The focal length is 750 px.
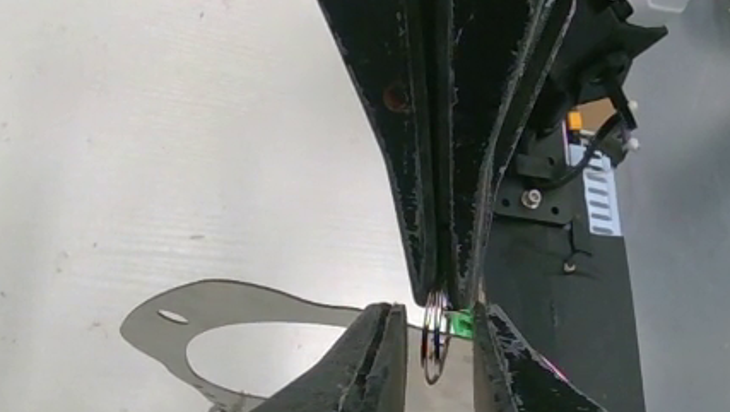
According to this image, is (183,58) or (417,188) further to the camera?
(183,58)

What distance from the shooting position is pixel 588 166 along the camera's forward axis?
559mm

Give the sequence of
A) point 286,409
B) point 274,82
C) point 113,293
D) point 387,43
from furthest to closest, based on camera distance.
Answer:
point 274,82 → point 113,293 → point 387,43 → point 286,409

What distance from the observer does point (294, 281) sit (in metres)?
0.45

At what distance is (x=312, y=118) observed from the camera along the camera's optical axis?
500mm

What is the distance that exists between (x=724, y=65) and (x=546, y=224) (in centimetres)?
28.5

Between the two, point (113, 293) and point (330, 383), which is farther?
point (113, 293)

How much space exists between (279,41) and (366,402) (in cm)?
44.8

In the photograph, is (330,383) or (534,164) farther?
(534,164)

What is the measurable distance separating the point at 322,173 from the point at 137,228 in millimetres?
118

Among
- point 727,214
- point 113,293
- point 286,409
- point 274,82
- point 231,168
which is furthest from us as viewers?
point 727,214

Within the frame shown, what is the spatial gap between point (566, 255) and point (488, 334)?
41.6 cm

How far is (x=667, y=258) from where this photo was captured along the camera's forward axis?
21.63 inches

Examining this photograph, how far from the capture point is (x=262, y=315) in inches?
17.32

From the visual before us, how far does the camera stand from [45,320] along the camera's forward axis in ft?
1.31

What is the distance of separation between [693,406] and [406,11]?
18.69 inches

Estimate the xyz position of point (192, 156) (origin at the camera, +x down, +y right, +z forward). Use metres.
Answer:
(-0.030, -0.103, 0.464)

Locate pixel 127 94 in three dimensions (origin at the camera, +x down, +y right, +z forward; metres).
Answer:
(-0.067, -0.142, 0.467)

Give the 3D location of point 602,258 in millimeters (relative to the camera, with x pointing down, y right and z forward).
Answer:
(39, 174, 528)

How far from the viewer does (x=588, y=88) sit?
0.47 m

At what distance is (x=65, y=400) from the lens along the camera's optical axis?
1.272ft

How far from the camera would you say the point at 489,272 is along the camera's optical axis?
0.49 metres

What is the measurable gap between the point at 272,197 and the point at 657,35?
25.8 centimetres
